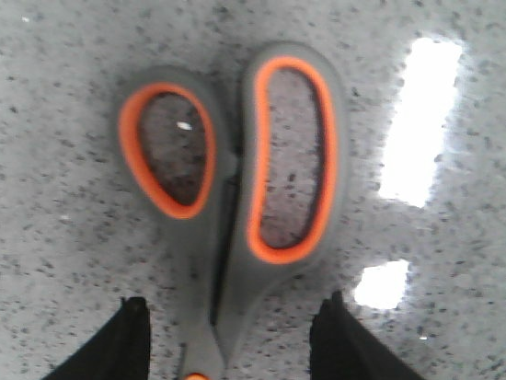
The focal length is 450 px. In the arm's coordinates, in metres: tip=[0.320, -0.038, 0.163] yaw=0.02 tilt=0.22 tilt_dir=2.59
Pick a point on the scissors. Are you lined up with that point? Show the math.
Scissors: pixel (227, 266)
Spot straight below the gripper: (249, 278)
Offset right in the image ~ -0.008 m
Offset up in the image ~ 0.002 m
Image right, in the arm's axes = (cos(yaw), sin(yaw)) = (cos(0.02), sin(0.02)) = (1.000, 0.020)
Image up, in the arm's axes = (-sin(yaw), cos(yaw)) = (-0.020, 1.000)
Move = offset right * image right + offset up * image up = -0.008 * (1.000, 0.020) + 0.002 * (-0.020, 1.000) = (-0.008, 0.002) m
Goal = tip + move = (0.320, -0.038) + (-0.008, 0.002) = (0.312, -0.036) m
Length of the move = sqrt((-0.008)**2 + 0.002**2) = 0.008 m
Lined up (within 0.02 m)? 0.008 < 0.02, so yes
